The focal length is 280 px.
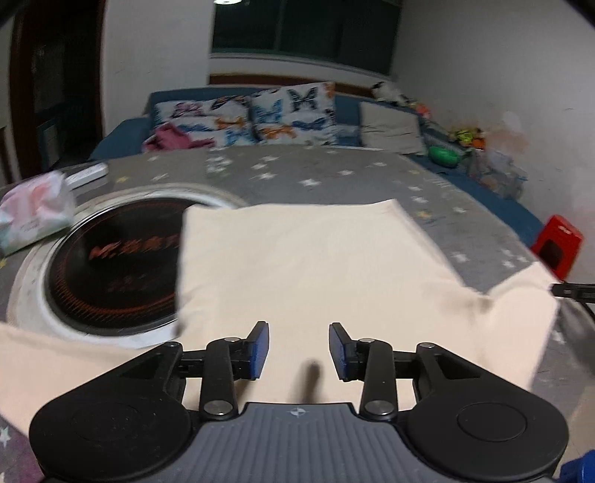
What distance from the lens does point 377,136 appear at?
6.324 feet

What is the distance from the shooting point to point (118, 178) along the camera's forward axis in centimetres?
38.5

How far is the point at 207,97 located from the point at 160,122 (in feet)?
1.133

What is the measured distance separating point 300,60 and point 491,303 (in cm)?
263.4

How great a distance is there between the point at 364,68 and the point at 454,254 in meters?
3.009

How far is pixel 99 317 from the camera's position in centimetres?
18.6

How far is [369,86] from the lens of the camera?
237.3 cm

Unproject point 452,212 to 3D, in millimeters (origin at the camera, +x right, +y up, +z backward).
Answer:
(267, 86, -426)

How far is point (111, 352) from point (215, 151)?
0.455 meters

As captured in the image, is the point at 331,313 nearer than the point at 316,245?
Yes

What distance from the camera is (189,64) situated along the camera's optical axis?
140.5cm

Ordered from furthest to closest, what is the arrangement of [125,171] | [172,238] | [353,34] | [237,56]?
1. [353,34]
2. [237,56]
3. [125,171]
4. [172,238]

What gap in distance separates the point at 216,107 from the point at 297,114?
0.545 m

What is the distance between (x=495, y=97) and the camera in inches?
58.74

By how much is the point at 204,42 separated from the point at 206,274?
1.936 metres

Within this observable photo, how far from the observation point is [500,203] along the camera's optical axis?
1.433 meters

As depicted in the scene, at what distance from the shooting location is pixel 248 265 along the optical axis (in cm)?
25.0

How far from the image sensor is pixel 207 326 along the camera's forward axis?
18.8 cm

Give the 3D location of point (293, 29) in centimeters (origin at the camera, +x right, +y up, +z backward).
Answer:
(-5.9, 223.9, -194.7)

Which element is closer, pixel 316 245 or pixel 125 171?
pixel 316 245

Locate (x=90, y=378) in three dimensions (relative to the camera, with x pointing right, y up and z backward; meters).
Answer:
(-0.149, -0.082, -0.141)

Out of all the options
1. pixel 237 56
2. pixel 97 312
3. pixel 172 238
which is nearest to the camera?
pixel 97 312
